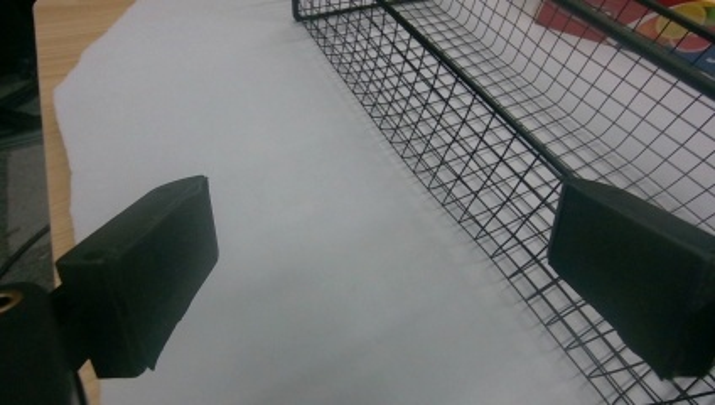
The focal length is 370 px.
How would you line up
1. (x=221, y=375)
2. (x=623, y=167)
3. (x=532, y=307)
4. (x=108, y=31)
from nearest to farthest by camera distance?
1. (x=221, y=375)
2. (x=532, y=307)
3. (x=623, y=167)
4. (x=108, y=31)

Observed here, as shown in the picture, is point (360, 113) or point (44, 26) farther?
point (44, 26)

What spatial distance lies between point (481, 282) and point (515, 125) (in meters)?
0.083

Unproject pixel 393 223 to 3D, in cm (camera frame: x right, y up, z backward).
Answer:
(2.0, -1.1, -20.3)

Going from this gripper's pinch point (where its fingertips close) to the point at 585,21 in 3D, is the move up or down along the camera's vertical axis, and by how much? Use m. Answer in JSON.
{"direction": "up", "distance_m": 0.052}

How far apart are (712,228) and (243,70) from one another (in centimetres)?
32.6

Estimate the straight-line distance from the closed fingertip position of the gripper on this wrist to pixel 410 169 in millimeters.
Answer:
119

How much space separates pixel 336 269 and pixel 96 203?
0.133 meters

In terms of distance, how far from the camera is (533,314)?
7.04 inches

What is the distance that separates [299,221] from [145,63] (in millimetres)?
180

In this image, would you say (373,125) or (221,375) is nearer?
(221,375)

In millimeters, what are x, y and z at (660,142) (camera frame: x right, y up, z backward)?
(221, 44, -265)

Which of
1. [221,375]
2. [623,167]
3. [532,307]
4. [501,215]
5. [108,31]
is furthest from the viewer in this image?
[108,31]

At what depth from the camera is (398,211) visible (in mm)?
208

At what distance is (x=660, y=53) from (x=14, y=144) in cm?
138.7

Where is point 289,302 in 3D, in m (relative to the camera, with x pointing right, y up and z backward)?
(-0.032, -0.047, -0.172)

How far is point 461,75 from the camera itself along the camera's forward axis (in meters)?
0.160

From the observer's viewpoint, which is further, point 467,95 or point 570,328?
point 467,95

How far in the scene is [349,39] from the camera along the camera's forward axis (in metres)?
0.308

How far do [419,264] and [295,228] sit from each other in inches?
2.65

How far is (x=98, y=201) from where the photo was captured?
0.194m

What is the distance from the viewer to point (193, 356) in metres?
0.154

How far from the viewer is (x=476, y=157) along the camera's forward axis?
0.780 ft

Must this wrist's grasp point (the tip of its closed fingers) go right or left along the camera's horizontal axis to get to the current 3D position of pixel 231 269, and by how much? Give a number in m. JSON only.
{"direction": "left", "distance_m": 0.066}

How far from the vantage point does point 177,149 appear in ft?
0.722

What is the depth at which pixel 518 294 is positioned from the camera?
18.5 cm

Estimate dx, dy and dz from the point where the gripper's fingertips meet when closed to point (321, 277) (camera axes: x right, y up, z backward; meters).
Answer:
(-0.023, -0.041, -0.073)
